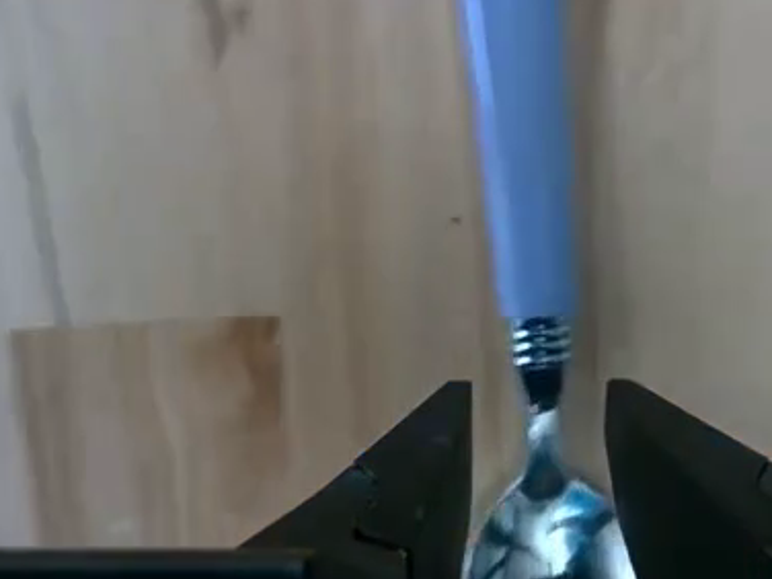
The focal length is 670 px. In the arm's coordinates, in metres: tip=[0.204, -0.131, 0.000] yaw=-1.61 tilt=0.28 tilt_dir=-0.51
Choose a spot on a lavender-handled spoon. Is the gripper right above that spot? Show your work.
Lavender-handled spoon: pixel (522, 230)
Going straight down, the gripper lands at: (535, 399)
Error right in the image: about -0.003 m
Error up in the image: about 0.029 m
Image right, in the arm's axes = (cos(yaw), sin(yaw)) = (cos(-1.61), sin(-1.61)) = (-0.039, -0.999)
Image up, in the arm's axes = (-sin(yaw), cos(yaw)) = (0.999, -0.039)
Move = error right * image right + error up * image up = -0.003 * (-0.039, -0.999) + 0.029 * (0.999, -0.039) = (0.029, 0.002) m
New position = tip + move = (0.204, -0.131) + (0.029, 0.002) = (0.233, -0.129) m
Distance to move = sqrt(0.029^2 + 0.002^2) = 0.029 m
Lined up (within 0.02 m)? 0.029 >= 0.02, so no
